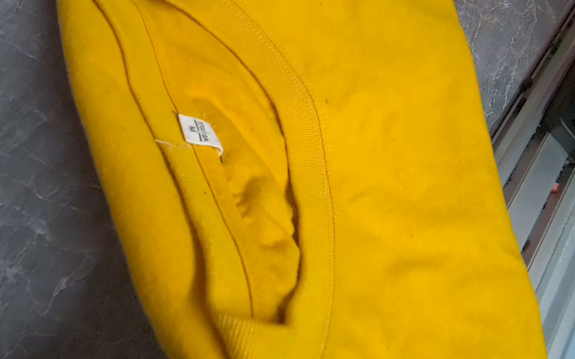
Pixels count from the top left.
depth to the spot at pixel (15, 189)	15 centimeters
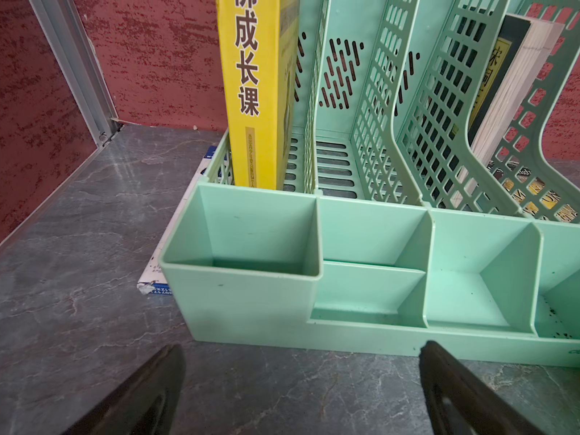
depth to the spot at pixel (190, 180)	32 centimeters
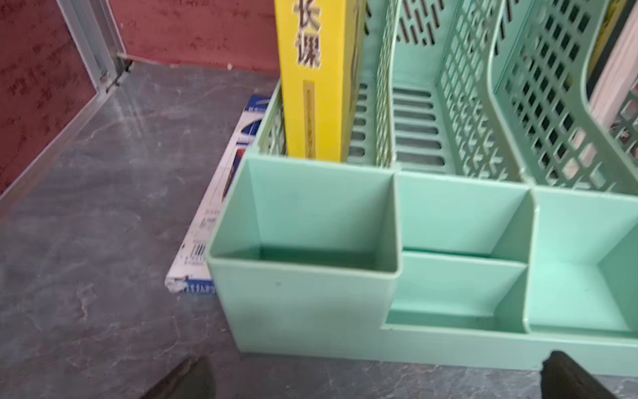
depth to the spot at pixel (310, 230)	22 centimeters
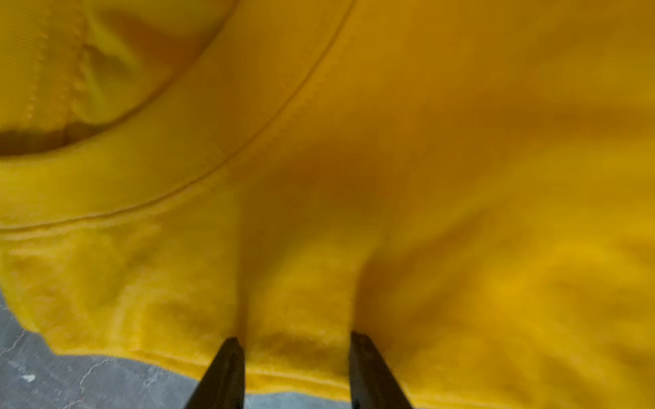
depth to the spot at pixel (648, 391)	10 centimeters
